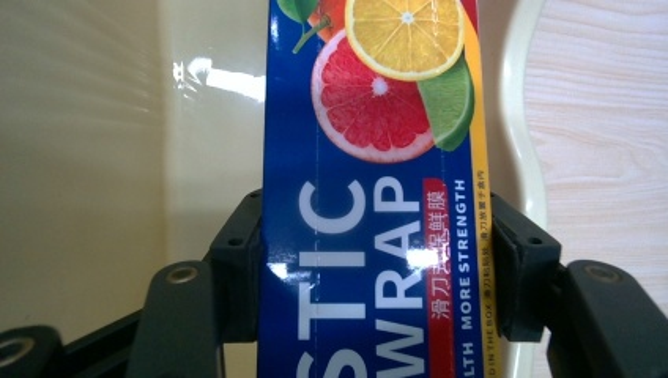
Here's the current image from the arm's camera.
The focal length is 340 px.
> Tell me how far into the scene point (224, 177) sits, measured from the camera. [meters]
Its depth is about 0.24 m.
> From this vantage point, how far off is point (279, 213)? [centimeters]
It's roughly 8 cm from the lens.
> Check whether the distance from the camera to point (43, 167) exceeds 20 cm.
no
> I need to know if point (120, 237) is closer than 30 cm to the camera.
yes
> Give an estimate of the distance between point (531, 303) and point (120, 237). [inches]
Looks like 7 in.
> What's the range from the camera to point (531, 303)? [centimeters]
Maybe 7 cm.
